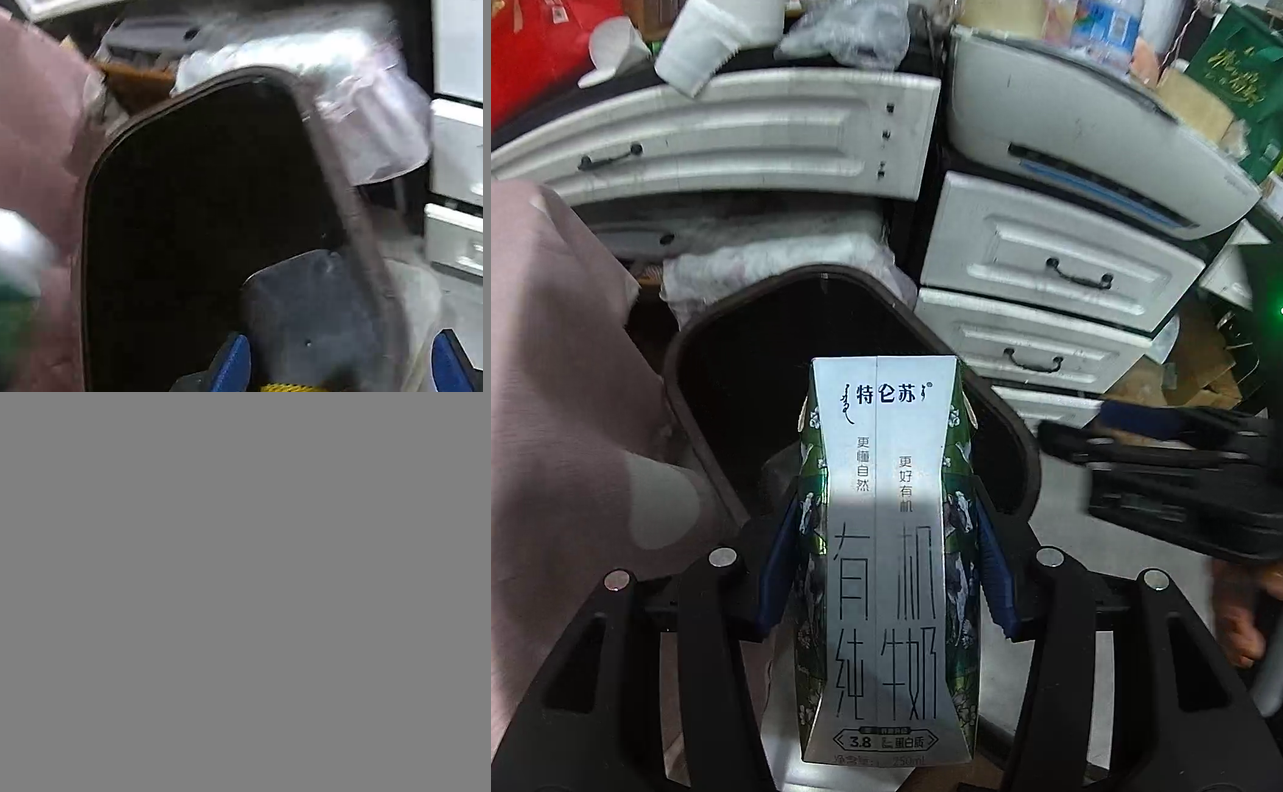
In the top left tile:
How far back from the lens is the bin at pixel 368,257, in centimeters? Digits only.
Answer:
19.3
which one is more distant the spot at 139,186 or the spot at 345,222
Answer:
spot at 139,186
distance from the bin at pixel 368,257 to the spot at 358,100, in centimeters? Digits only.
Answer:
24.7
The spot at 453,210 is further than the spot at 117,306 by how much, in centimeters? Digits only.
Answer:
18.7
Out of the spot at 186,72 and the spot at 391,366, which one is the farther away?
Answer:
spot at 186,72
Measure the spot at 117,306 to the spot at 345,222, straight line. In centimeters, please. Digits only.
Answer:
19.6
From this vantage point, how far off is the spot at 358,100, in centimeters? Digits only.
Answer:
39.4
